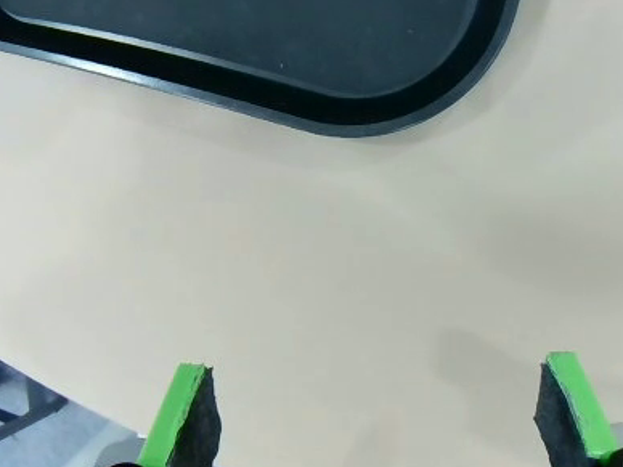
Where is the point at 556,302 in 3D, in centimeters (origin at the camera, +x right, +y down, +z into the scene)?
(9.3, 2.7, 20.9)

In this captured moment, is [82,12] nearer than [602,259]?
No

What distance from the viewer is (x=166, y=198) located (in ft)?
0.784

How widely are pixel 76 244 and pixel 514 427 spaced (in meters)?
0.208

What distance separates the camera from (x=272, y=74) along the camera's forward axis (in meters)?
0.215

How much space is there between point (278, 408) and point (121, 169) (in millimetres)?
123

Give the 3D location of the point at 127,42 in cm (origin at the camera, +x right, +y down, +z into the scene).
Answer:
(-7.8, -7.9, 22.7)

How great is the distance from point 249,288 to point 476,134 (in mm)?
109

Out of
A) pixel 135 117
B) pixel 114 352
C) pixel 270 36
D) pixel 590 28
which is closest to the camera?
pixel 590 28

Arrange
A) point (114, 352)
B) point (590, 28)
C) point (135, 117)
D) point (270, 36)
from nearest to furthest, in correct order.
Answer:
point (590, 28) < point (270, 36) < point (135, 117) < point (114, 352)

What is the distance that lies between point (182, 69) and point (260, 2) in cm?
4.0

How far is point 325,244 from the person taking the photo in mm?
226

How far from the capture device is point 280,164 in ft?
0.737

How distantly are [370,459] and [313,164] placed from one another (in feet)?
0.423

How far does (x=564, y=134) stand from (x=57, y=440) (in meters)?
1.485

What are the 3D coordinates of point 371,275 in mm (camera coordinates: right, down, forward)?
(23, 16, 224)

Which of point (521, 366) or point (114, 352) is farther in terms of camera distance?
point (114, 352)

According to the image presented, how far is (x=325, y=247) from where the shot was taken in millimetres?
227

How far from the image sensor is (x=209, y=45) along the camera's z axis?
219 mm

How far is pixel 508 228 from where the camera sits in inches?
8.21

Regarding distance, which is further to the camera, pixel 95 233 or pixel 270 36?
pixel 95 233

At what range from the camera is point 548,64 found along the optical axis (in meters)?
0.194

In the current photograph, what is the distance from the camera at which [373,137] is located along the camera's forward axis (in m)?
0.215
